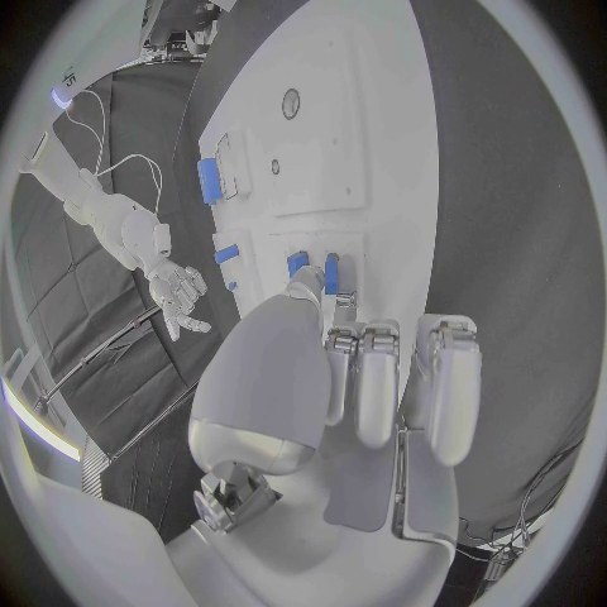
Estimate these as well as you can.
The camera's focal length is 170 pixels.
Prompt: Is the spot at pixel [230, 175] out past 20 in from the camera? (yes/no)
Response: No

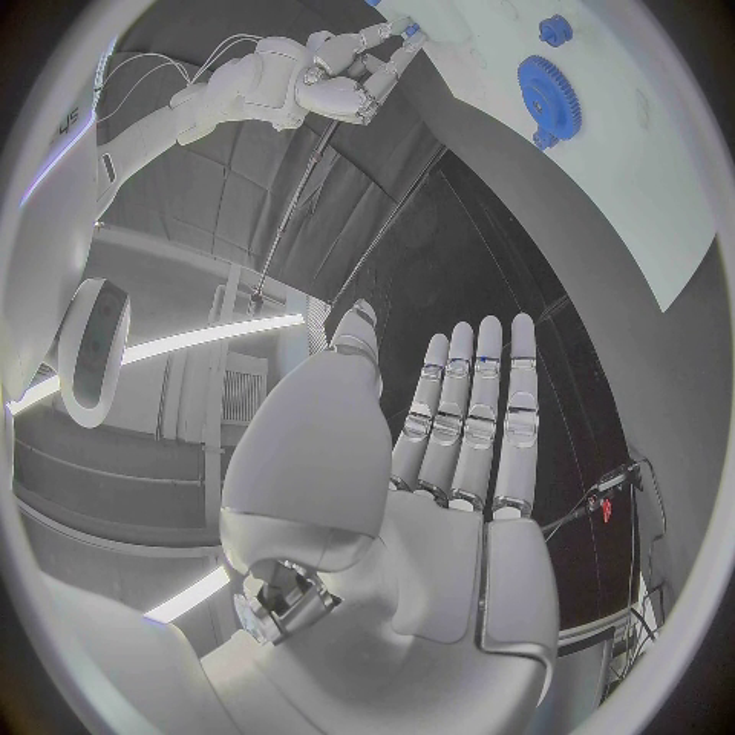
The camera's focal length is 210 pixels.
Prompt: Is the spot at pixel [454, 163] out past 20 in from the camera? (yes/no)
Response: Yes

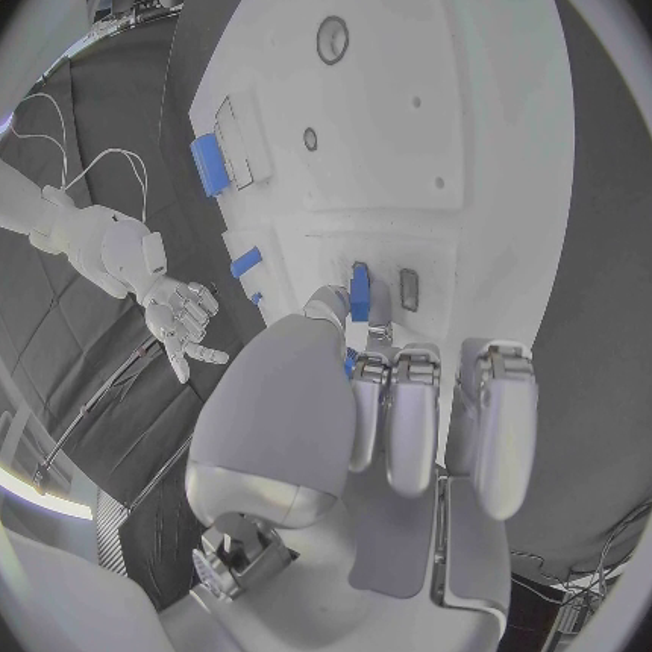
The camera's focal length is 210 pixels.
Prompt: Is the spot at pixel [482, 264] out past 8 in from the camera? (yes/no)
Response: No

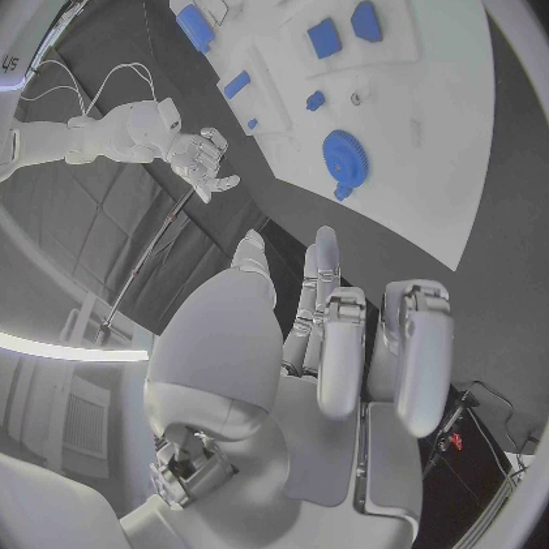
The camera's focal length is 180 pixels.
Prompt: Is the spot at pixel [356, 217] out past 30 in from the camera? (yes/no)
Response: No

